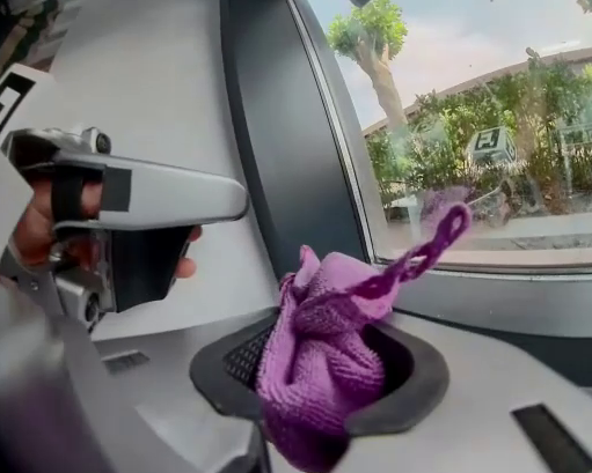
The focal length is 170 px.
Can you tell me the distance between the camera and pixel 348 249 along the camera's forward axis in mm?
209

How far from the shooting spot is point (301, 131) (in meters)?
0.174

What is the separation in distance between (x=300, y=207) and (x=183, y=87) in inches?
8.03

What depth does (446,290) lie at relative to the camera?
0.122 meters

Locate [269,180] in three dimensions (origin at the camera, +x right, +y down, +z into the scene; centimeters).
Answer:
(-2.6, -5.1, 15.9)

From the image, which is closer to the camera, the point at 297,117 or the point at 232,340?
the point at 232,340

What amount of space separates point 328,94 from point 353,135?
2.75 inches

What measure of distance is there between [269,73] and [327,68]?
0.099 meters

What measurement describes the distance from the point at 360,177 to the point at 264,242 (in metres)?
0.151

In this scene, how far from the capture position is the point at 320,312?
84 millimetres

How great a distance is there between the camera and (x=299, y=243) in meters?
0.176

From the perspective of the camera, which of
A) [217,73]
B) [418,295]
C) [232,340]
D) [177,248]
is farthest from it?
[217,73]

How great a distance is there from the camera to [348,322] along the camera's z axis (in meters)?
0.081

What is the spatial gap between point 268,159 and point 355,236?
0.453ft

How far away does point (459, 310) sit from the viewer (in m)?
0.096

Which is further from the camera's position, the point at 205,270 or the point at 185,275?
the point at 205,270

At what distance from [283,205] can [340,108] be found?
0.166 m

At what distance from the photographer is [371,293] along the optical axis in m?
0.081

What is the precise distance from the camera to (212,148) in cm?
17.5

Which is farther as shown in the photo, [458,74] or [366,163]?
[366,163]

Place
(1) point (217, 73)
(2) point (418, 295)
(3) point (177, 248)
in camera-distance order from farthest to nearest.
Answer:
1. (1) point (217, 73)
2. (2) point (418, 295)
3. (3) point (177, 248)

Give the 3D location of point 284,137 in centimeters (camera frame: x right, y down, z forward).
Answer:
(-1.4, -10.2, 16.4)

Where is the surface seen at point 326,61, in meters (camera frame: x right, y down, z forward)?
(0.034, -0.250, 0.179)
